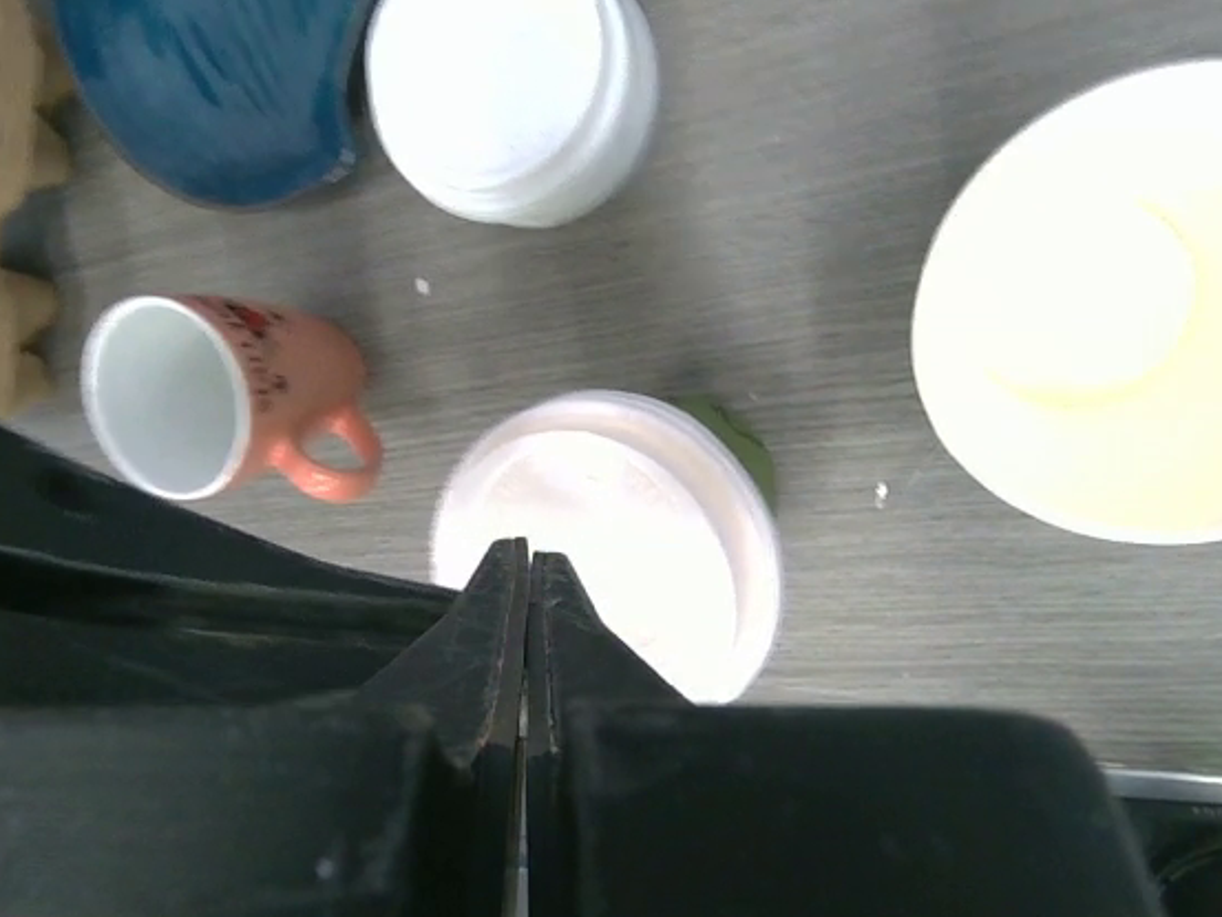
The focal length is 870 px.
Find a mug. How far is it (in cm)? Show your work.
Location: (211, 390)
Edges: (85, 398), (356, 398)
Size in pixels = 356 - 85 = 271 px
Actual size ≈ 9.5 cm
Distance = focal length × actual size / size in pixels = 870 × 9.5 / 271 = 30.5 cm
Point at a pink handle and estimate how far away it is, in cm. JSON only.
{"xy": [336, 485], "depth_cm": 29.2}
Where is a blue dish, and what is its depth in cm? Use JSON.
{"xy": [211, 51], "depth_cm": 32.9}
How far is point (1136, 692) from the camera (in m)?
0.273
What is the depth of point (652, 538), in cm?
19.4
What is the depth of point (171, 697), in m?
0.117
